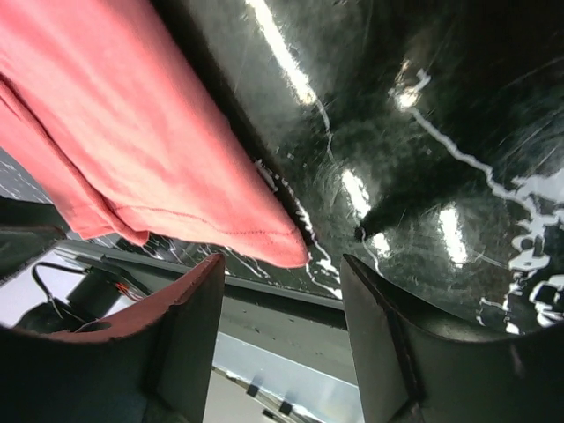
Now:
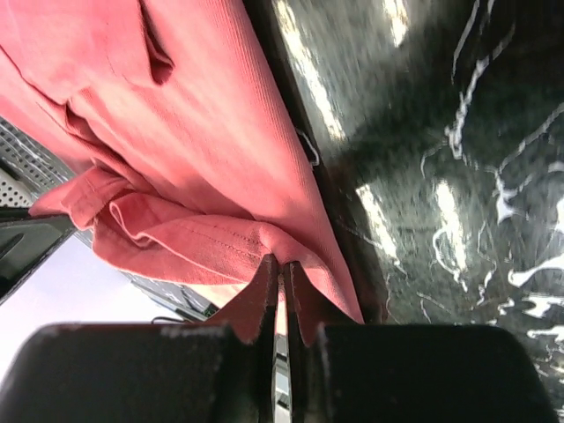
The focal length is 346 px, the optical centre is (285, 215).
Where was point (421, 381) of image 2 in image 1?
on the gripper
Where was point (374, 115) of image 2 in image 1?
moved
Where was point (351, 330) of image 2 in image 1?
on the gripper
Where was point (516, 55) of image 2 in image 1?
moved
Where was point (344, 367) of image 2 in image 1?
on the gripper
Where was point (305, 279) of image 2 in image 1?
on the gripper
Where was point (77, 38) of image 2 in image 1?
out of view
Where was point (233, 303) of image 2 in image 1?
on the gripper
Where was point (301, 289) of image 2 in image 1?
on the gripper
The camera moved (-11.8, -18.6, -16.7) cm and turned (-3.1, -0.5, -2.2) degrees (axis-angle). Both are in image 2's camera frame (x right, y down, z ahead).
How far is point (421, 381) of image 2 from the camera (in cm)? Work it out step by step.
Same point in image 1: it moves with the camera, so can't triangulate
Depth ~ 3.1 cm
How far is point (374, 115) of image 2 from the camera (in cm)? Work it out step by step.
Same point in image 1: it moved, so can't triangulate
Depth ~ 9.7 cm
